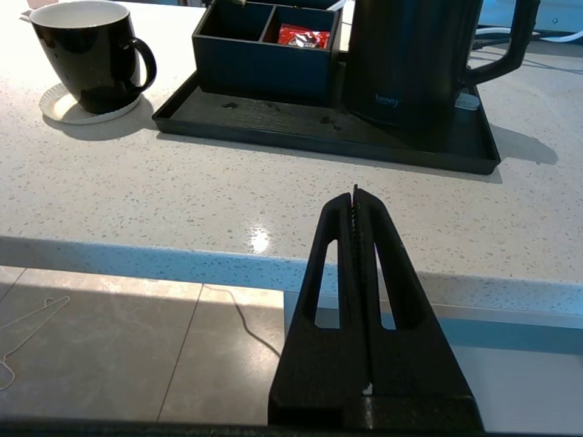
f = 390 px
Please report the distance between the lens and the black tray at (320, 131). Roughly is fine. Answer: roughly 40 cm
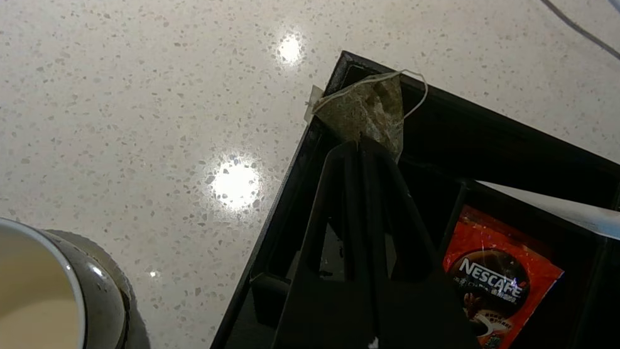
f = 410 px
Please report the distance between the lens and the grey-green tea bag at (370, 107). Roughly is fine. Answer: roughly 18 cm
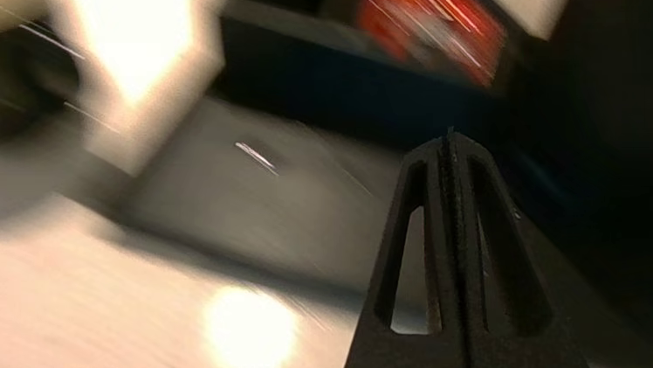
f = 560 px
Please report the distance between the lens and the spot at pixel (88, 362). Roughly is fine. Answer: roughly 25 cm
